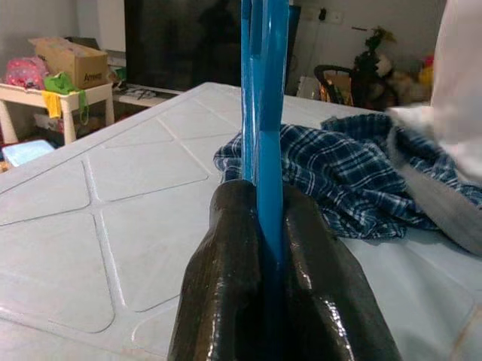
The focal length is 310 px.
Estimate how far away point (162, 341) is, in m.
0.15
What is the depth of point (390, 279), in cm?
21.5
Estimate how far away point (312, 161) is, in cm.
27.6
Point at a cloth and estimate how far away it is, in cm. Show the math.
Pixel: (50, 98)
Endpoints: (49, 92), (57, 118)
Size in the image = √((57 − 49)² + (118 − 92)²) = 27 px
Actual size ≈ 13.7 cm
Depth = focal length × actual size / size in the image = 310 × 13.7 / 27 = 157.3 cm
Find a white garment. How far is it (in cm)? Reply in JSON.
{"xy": [450, 119], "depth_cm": 28.4}
